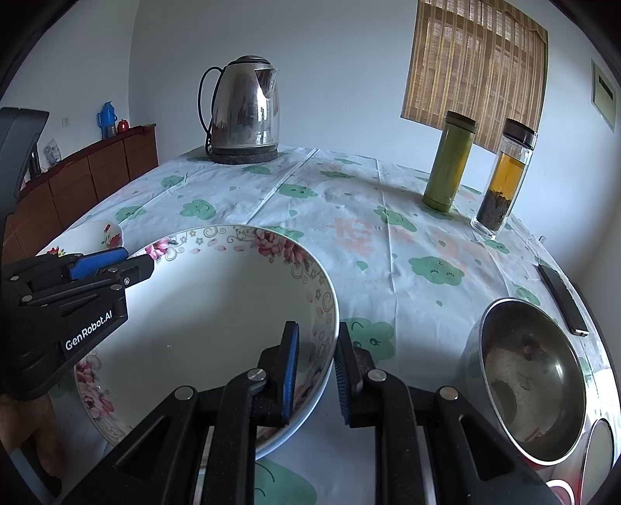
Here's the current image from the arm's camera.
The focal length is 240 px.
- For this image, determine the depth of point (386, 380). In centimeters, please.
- The camera is 7.2 cm from point (386, 380).
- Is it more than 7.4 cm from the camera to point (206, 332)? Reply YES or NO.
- YES
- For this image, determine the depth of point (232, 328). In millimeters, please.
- It's 156 mm away.
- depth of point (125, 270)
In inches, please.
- Somewhere near 4.6 in.
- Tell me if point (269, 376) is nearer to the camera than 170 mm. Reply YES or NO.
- YES
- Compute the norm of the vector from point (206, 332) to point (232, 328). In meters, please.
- I'd say 0.020 m.
